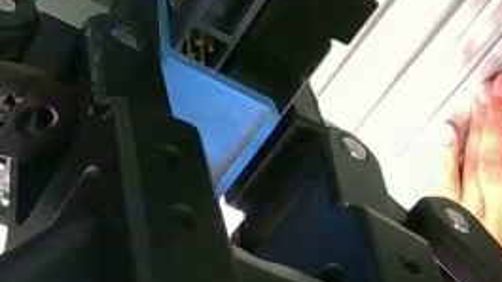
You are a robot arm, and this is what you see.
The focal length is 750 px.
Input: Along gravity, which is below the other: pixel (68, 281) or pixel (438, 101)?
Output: Pixel (438, 101)
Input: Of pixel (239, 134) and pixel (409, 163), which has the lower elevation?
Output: Pixel (409, 163)
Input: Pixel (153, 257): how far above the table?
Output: 37.0 centimeters
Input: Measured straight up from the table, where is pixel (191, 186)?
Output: 35.7 centimeters
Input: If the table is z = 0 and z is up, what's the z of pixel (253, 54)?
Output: 31.4 centimeters
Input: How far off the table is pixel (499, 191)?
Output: 4.7 centimeters
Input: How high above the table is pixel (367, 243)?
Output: 35.5 centimeters
